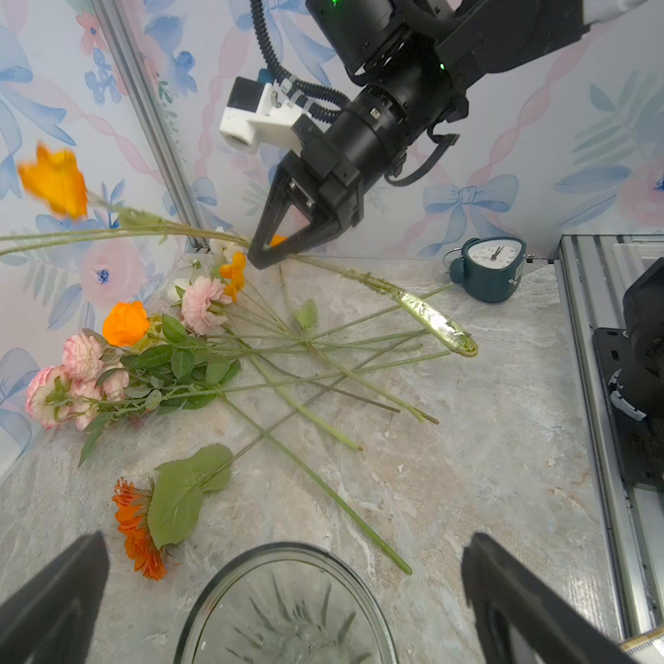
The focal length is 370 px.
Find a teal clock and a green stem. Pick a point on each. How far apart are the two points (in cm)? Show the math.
Teal clock: at (489, 264), depth: about 53.0 cm
Green stem: at (389, 551), depth: about 36.3 cm
Difference across the image: about 35.0 cm
Depth difference = 53.0 - 36.3 = 16.7 cm
Total distance = sqrt(difference across the image^2 + depth difference^2) = sqrt(35.0^2 + 16.7^2) = 38.8 cm
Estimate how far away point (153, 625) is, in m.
0.367
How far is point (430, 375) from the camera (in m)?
0.488
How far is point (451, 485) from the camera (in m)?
0.394
